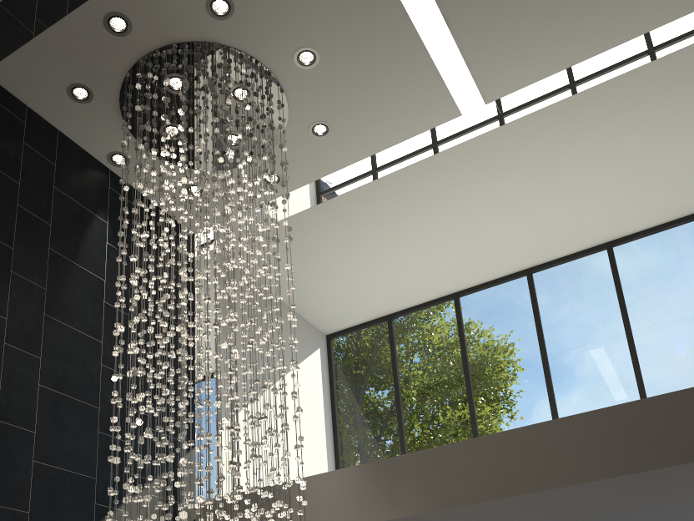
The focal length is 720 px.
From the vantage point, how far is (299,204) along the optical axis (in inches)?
282

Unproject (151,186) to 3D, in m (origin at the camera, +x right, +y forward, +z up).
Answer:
(-1.75, 6.78, 0.63)

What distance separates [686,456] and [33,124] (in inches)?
209

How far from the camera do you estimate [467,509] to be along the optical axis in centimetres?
516

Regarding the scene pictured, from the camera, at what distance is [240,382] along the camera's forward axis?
282 inches

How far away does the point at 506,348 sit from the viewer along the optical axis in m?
8.06

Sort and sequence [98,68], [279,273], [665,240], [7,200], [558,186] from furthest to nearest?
[665,240] → [558,186] → [98,68] → [7,200] → [279,273]

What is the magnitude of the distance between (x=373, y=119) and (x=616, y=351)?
3447 millimetres

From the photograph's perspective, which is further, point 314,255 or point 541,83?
point 314,255

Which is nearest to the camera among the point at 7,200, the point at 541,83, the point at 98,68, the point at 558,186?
the point at 7,200

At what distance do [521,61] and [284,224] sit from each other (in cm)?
222

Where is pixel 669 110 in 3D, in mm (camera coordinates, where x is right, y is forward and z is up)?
(2674, 6539, 1188)

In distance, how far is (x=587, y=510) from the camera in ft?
17.9

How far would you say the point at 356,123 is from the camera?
636 cm

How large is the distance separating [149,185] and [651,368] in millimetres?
5110

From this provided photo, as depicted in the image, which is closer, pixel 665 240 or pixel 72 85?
pixel 72 85

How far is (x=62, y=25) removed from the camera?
5.40m

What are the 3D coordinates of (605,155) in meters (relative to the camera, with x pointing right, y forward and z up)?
(2.31, 6.93, 0.89)

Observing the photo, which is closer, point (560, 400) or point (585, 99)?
point (585, 99)

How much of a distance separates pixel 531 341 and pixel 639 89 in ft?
9.01

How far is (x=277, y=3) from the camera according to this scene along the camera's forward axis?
541 centimetres

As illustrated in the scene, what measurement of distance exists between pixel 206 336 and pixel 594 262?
15.8ft

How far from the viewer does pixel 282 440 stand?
177 inches
